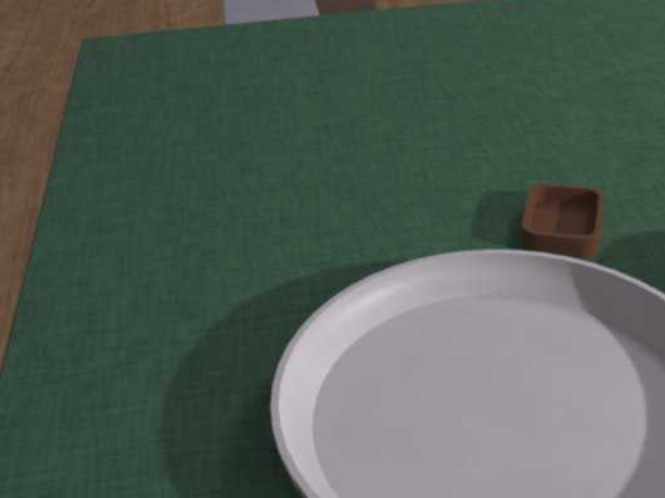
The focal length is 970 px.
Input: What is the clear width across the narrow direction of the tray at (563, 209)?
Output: 0.047 metres
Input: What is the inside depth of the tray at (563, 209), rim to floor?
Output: 0.013 metres
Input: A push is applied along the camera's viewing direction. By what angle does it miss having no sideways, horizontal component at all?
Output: 56°
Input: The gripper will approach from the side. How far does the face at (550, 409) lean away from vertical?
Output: 90°
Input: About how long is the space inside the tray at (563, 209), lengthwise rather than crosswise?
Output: 0.063 metres
